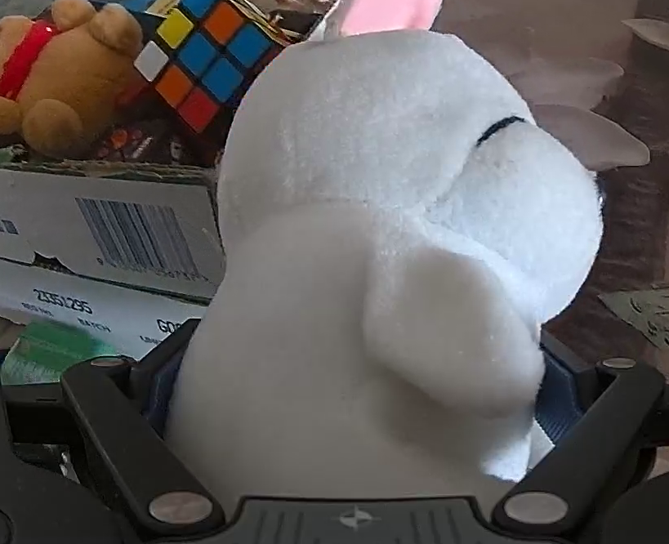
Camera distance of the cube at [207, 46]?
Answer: 23.7 cm
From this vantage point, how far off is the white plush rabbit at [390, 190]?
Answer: 11.2 cm
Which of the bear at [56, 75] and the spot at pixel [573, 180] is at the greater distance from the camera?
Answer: the bear at [56, 75]
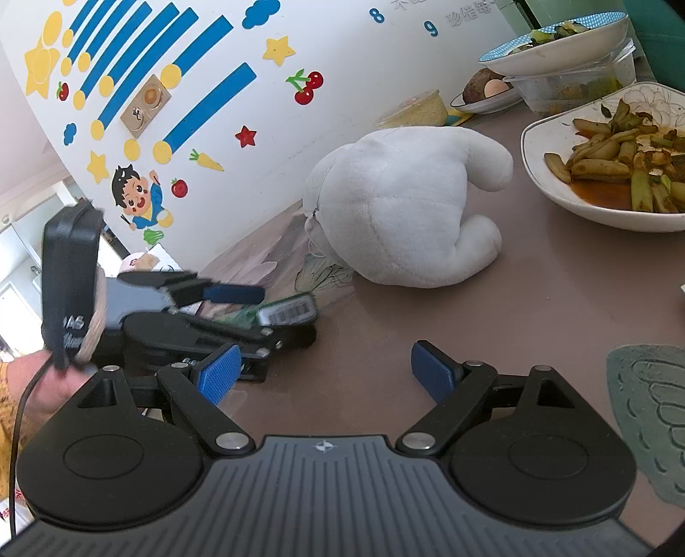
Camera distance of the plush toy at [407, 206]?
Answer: 14.9 cm
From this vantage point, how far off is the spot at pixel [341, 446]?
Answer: 5.5 cm
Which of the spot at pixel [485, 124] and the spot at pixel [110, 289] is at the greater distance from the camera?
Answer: the spot at pixel [485, 124]
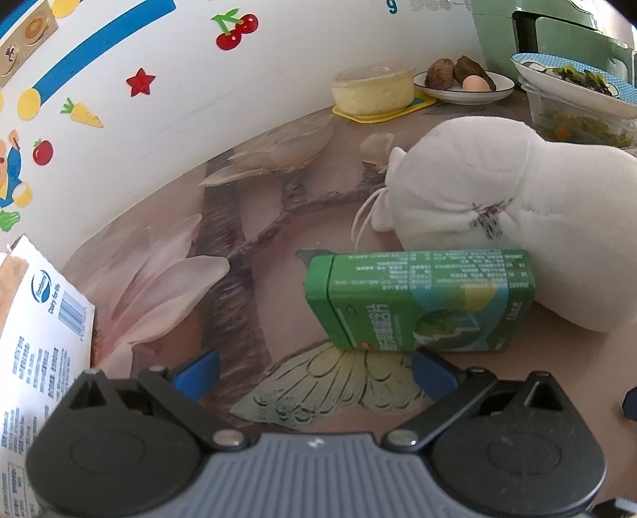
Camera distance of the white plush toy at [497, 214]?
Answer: 11.2 cm
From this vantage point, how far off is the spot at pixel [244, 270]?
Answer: 24.6 cm
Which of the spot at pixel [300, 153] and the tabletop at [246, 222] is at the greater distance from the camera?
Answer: the spot at pixel [300, 153]
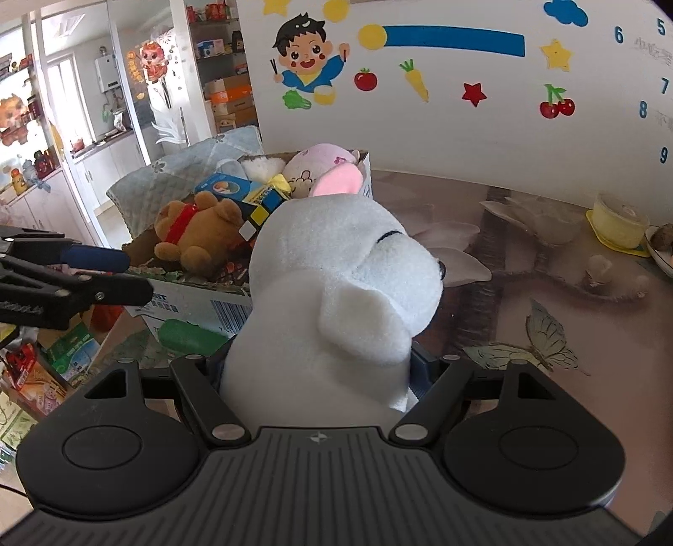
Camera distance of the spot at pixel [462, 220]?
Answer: 49.9 cm
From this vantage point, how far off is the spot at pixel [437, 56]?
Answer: 51.4 cm
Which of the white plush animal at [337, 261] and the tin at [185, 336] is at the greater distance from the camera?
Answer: the tin
